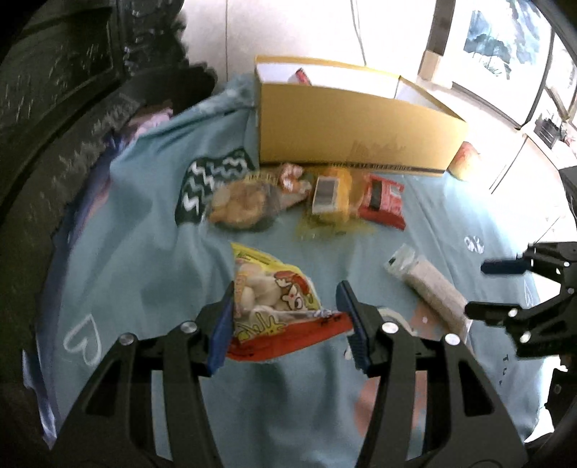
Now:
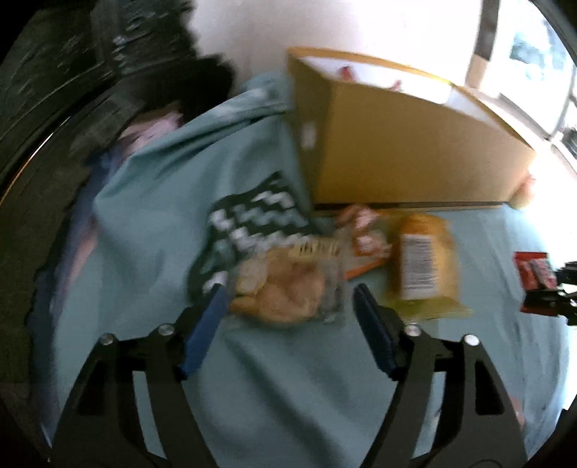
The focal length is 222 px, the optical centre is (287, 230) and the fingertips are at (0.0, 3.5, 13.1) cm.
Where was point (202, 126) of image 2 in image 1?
[188, 117]
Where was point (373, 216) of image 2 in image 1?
[298, 168]
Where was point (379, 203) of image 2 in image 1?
[313, 163]
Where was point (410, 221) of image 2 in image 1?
[328, 170]
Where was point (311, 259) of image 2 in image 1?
[256, 183]
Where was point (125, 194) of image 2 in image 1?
[132, 161]
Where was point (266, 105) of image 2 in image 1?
[237, 102]
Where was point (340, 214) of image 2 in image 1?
[276, 168]
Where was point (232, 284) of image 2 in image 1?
[208, 204]
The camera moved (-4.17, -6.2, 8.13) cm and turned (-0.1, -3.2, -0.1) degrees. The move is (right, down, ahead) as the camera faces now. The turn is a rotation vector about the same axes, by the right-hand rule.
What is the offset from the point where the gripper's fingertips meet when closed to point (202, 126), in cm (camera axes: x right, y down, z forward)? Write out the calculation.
In image 1: (188, 117)
Lens distortion: too large to triangulate
Estimated depth ≈ 22.5 cm
Right of the camera ≈ -10.1 cm
Down from the camera ≈ -12.2 cm
From the fingertips = (right, down, depth) - fingertips = (-10.1, -12.2, 22.5) - (0.0, 3.5, 13.1) = (-10.1, -15.7, 9.4) cm
Would the fingertips close on that exact spot? no
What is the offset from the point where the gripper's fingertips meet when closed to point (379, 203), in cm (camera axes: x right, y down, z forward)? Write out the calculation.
In image 1: (313, 163)
Lens distortion: too large to triangulate
Estimated depth ≈ 17.5 cm
Right of the camera ≈ 7.8 cm
Down from the camera ≈ -2.3 cm
From the fingertips = (right, down, depth) - fingertips = (7.8, -2.3, 17.5) - (0.0, 3.5, 13.1) = (7.8, -5.8, 4.4) cm
Would the fingertips close on that exact spot? no
